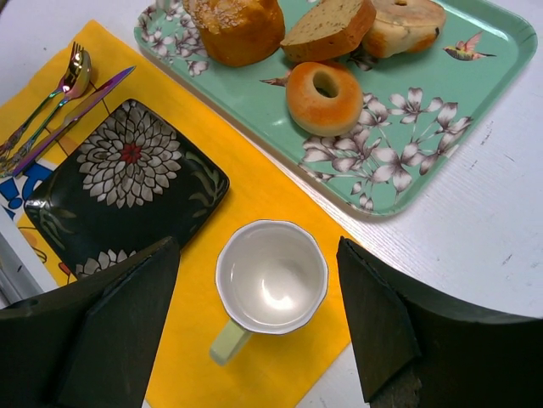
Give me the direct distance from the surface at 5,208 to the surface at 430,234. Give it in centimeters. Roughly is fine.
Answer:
About 52 centimeters.
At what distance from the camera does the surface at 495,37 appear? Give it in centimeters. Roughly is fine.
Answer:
About 40 centimeters.
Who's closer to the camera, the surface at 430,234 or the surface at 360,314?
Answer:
The surface at 360,314.
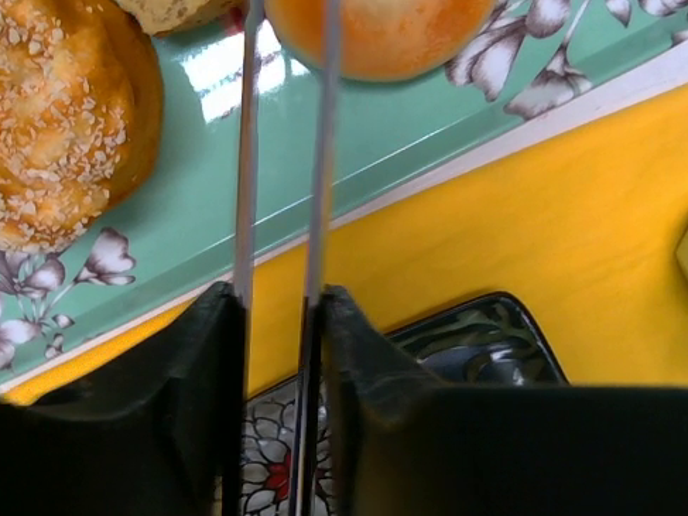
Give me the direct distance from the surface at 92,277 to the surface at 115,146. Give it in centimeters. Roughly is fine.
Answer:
About 11 centimeters.
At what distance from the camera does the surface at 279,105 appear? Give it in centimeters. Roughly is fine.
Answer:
About 26 centimeters.
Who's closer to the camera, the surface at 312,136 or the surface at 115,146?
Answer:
The surface at 115,146.
